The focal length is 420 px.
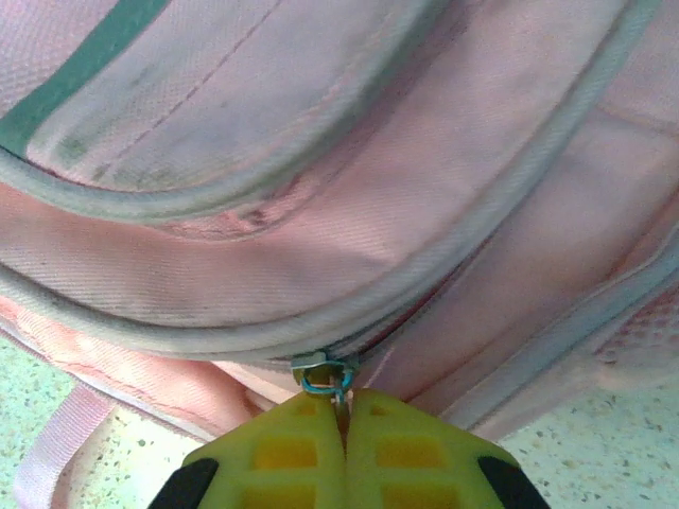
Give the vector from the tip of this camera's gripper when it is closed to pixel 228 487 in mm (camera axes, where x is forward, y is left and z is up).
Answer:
(-36, 17, 3)

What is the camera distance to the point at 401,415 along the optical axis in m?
0.077

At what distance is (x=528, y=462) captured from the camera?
0.154 meters

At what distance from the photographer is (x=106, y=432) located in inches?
7.62

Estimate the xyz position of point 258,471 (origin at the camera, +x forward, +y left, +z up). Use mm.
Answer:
(60, 12, -31)

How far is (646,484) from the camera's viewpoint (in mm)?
145

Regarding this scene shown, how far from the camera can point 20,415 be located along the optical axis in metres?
0.205

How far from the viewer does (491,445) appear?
66mm

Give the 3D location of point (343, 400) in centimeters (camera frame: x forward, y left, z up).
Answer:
(8.4, 0.0, -2.9)

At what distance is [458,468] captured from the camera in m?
0.060

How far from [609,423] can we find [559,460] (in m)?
0.023

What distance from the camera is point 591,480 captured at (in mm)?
149

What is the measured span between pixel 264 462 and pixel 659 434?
0.150m

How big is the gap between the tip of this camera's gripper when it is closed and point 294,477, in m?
0.035

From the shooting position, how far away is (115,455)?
0.190m

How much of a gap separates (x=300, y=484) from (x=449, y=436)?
2.6cm

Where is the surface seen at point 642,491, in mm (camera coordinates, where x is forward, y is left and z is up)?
(145, -106, -82)

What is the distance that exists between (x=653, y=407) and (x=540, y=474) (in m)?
0.047

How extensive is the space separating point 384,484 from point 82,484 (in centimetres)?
19.9

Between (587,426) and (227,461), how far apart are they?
0.144 metres
